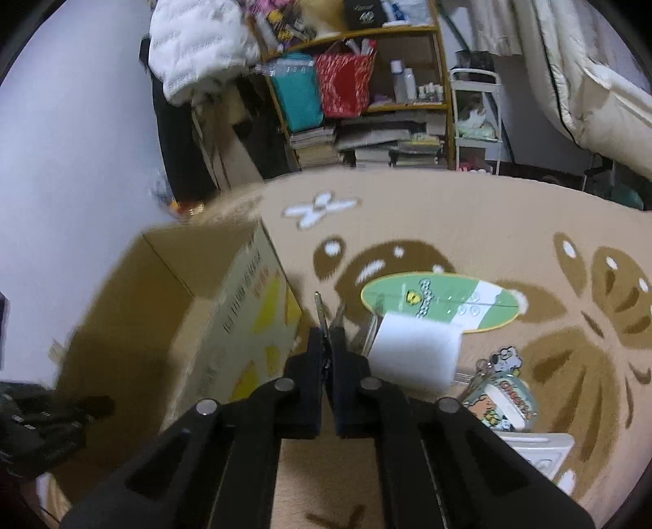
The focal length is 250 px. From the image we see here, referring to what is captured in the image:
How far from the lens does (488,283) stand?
0.19m

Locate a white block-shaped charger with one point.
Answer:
(415, 354)

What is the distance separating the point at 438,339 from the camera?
0.16 m

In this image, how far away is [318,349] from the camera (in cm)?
10.3

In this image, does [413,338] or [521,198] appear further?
[521,198]

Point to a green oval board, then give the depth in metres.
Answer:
(440,301), 0.202 metres

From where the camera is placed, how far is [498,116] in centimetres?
72.4

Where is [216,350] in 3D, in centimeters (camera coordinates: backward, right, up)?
(-11.4, -5.6, -4.1)

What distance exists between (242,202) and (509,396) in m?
0.51

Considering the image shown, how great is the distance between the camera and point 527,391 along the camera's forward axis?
0.11 meters

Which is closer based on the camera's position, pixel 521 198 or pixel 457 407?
pixel 457 407

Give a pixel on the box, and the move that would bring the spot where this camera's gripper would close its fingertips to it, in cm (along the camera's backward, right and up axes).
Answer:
(228, 325), offset (0.4, -5.3, 0.7)

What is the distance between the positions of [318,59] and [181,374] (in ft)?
3.20

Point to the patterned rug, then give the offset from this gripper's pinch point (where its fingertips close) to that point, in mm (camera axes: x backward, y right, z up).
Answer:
[468, 219], offset (-140, 174, 98)

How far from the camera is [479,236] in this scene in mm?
246

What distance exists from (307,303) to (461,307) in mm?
144

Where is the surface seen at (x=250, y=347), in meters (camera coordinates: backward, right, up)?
(-0.148, -0.048, -0.049)

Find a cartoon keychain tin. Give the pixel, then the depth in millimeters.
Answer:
(503, 403), 116 millimeters

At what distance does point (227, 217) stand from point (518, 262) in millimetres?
467

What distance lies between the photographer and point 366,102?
2.540 feet

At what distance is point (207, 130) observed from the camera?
82.9cm

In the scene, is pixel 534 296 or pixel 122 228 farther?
pixel 122 228
